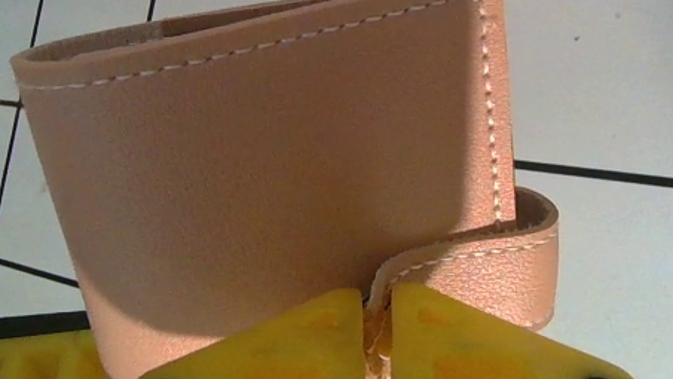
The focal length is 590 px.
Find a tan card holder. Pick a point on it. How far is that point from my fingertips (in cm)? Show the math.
Where the fingertips would meet: at (376, 320), depth: about 9.3 cm
Tan card holder: at (247, 161), depth: about 8.0 cm
Ahead = object depth - fingertip depth = 8.0 - 9.3 = -1.3 cm
Right of the fingertips: about -1.8 cm
Down from the fingertips: about -2.7 cm
Straight-line distance = sqrt(ahead^2 + right^2 + down^2) = sqrt((-1.3)^2 + (-1.8)^2 + (-2.7)^2) = 3.5 cm
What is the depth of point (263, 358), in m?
0.070
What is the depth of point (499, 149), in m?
0.090
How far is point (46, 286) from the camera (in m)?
0.350
